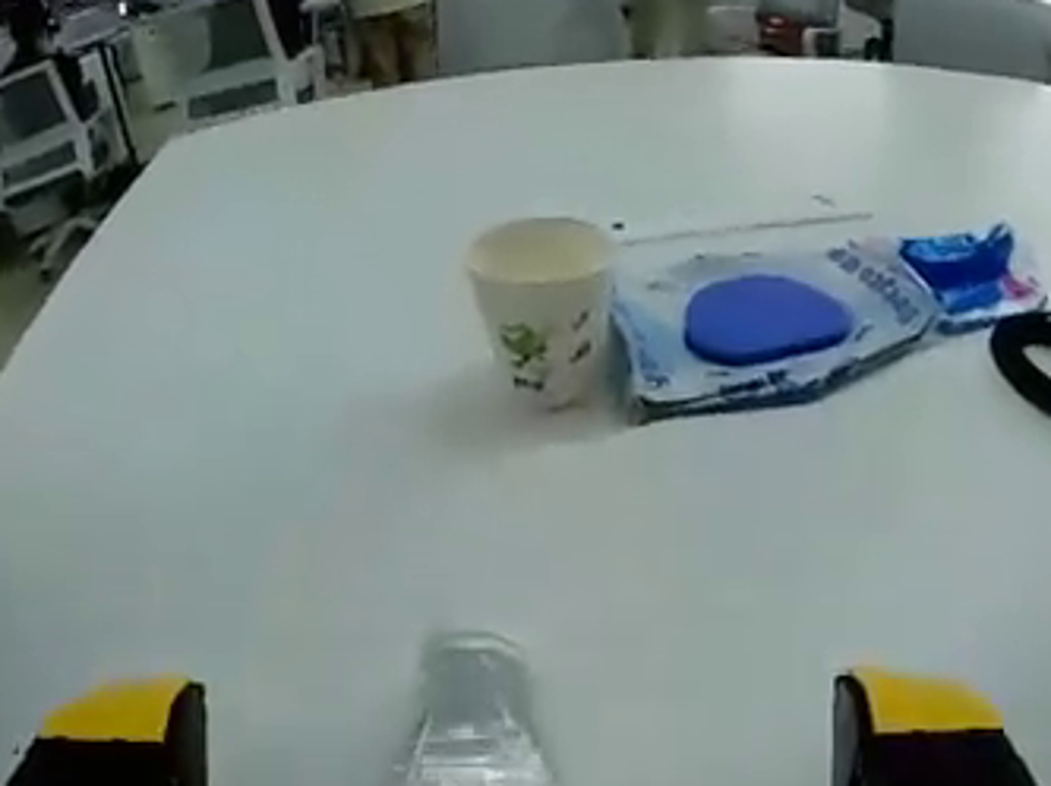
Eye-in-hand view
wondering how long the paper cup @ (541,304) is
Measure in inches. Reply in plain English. Based on the photo, the length of the paper cup @ (541,304) is estimated at 3.5 in.
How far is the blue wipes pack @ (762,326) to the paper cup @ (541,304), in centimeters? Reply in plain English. The Euclidean distance from the blue wipes pack @ (762,326) to the paper cup @ (541,304) measures 14.7 cm.
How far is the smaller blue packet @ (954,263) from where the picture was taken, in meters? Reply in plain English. The smaller blue packet @ (954,263) lies at roughly 0.392 m from the camera.
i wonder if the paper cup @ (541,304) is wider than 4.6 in no
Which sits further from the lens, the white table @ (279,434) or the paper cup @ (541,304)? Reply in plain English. Between the paper cup @ (541,304) and the white table @ (279,434), the object deeper in the scene is the white table.
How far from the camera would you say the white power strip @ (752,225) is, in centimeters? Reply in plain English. The camera is separated from the white power strip @ (752,225) by 48.8 cm.
